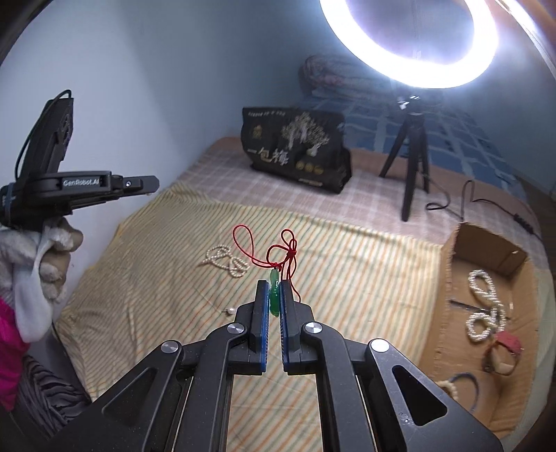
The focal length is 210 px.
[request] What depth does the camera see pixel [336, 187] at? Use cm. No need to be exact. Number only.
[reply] 37
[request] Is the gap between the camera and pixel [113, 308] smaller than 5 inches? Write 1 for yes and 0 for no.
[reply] 0
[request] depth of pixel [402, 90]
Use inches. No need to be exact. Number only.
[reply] 9
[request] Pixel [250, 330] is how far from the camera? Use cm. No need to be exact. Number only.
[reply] 8
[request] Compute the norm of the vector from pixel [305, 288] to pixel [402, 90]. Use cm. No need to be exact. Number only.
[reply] 32
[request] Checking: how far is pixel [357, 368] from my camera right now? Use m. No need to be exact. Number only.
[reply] 0.06
